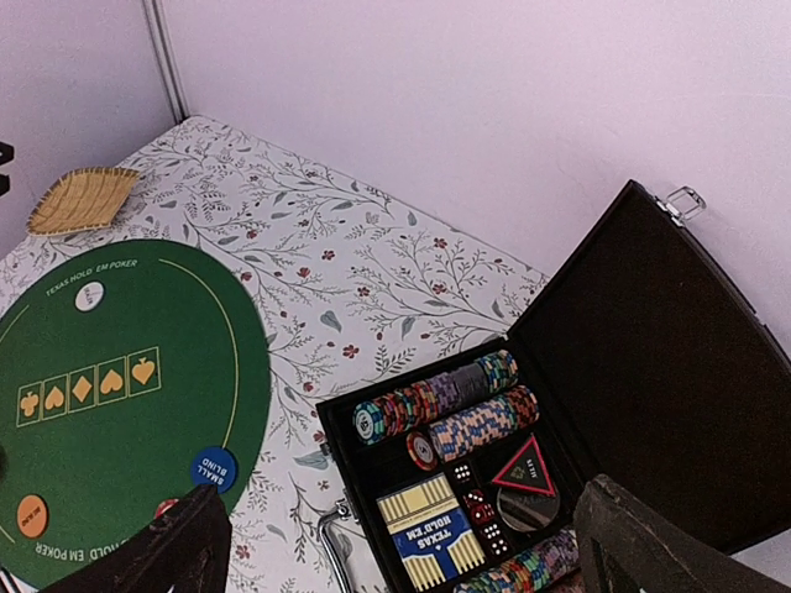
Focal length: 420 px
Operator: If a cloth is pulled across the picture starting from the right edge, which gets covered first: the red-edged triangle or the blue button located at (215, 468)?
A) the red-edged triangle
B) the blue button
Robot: A
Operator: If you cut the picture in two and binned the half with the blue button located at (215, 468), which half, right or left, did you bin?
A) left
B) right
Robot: A
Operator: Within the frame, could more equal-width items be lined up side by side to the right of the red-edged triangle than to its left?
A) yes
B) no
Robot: B
